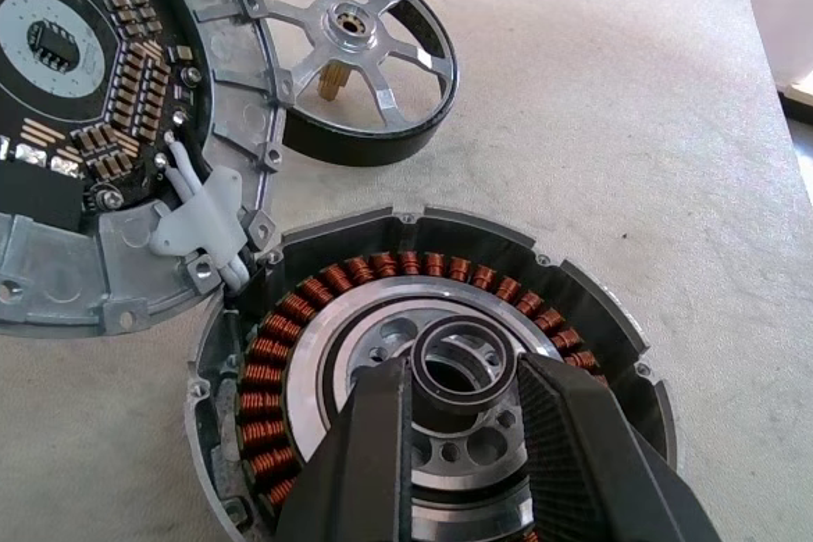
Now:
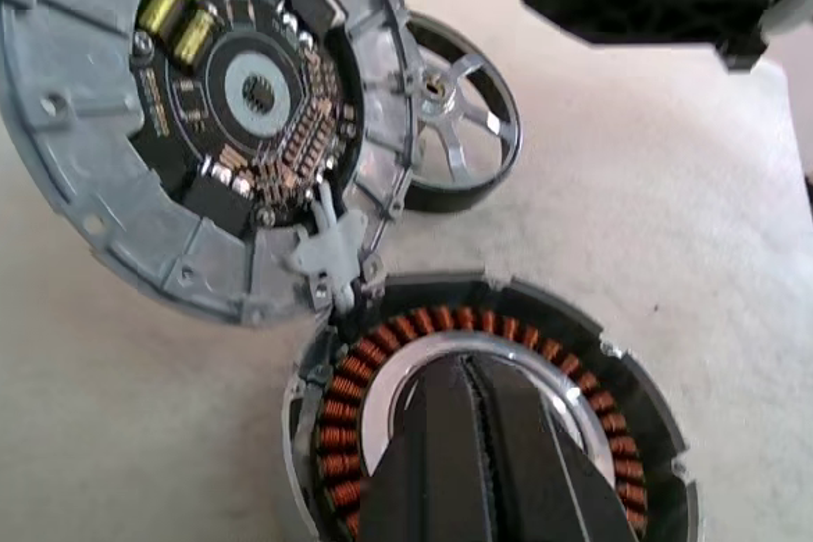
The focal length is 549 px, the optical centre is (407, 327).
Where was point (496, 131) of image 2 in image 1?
[430, 67]
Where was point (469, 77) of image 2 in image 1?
[391, 10]
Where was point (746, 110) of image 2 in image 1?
[707, 16]
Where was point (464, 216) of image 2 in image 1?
[405, 164]
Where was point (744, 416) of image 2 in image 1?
[732, 340]
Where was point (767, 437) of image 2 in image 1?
[759, 359]
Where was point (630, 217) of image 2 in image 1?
[589, 143]
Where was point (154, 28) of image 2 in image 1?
out of view
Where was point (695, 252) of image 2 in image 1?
[664, 172]
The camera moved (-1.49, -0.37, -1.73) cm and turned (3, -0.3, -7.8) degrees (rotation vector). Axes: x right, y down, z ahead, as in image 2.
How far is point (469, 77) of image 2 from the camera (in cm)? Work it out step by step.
Same point in image 1: (391, 10)
Lens distortion: small
With the camera's turn undone = (391, 10) rotated by (-3, 0.3, 7.8) degrees = (434, 48)
Parallax in x = 434 − 469 = -35 px
Pixels from centre = 434 − 407 = 27 px
Depth = (focal length × move right − pixels from centre × move ahead) / parallax = (549 × (-1.49) − 27 × (-1.73)) / (-35) = (-818.01 − (-46.71)) / (-35) = -771.3 / (-35) = 22.0 cm
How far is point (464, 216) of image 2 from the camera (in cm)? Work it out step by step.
Same point in image 1: (405, 164)
Lens distortion: small
With the camera's turn undone = (405, 164) rotated by (-3, 0.3, 7.8) degrees = (428, 196)
Parallax in x = 428 − 464 = -36 px
Pixels from centre = 428 − 407 = 21 px
Depth = (focal length × move right − pixels from centre × move ahead) / parallax = (549 × (-1.49) − 21 × (-1.73)) / (-36) = (-818.01 − (-36.33)) / (-36) = -781.68 / (-36) = 21.7 cm
